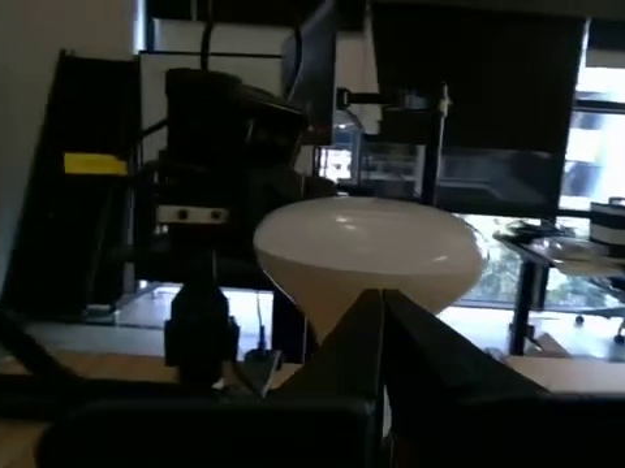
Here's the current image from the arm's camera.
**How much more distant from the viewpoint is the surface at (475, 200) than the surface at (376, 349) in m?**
around 3.09 m

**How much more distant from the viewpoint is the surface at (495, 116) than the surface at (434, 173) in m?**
around 1.74 m

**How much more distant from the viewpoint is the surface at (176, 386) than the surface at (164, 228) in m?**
around 0.36 m

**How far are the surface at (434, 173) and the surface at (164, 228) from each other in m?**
around 1.17 m

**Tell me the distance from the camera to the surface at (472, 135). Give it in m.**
around 3.08 m

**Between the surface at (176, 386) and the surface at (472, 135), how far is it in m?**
around 3.00 m

